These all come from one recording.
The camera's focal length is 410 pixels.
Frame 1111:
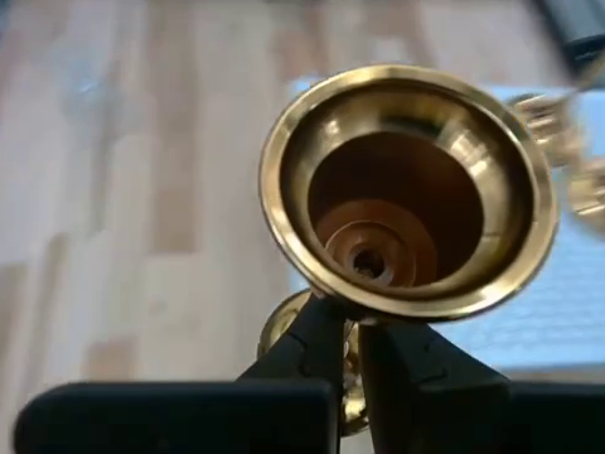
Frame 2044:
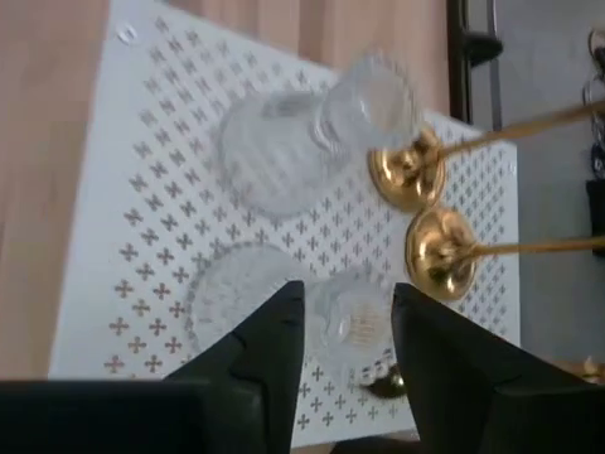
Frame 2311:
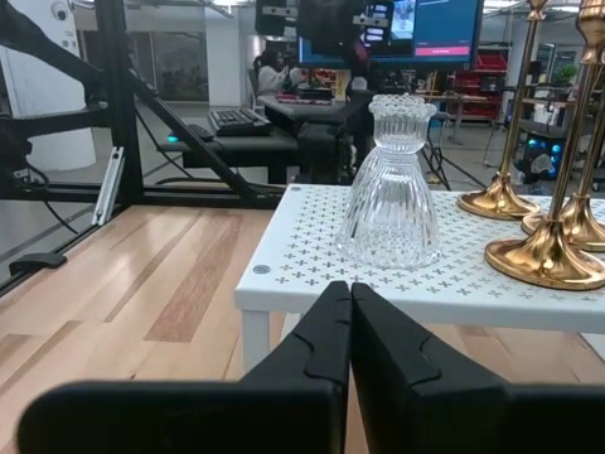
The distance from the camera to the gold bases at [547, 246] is 23.1 centimetres.
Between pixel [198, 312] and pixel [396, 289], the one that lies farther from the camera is pixel [198, 312].
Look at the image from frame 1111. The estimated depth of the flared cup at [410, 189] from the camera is 10.2 centimetres.
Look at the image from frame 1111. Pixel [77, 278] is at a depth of 36.4 centimetres.
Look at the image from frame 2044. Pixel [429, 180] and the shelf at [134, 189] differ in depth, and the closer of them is the shelf at [134, 189].
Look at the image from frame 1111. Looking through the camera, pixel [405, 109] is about 9.1 centimetres away.
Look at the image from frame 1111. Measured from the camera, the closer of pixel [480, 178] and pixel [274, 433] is pixel [274, 433].
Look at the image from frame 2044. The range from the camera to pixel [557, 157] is 237.4 centimetres.
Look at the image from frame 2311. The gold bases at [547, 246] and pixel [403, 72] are 88.2 centimetres apart.
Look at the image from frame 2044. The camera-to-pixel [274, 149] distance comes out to 22.4 centimetres.
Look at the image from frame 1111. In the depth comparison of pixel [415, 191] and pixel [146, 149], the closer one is pixel [415, 191].
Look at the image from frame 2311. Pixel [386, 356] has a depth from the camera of 6.7 centimetres.
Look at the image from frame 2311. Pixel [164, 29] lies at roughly 353.2 centimetres from the camera.
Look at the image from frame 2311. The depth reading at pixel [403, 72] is 101.3 centimetres.
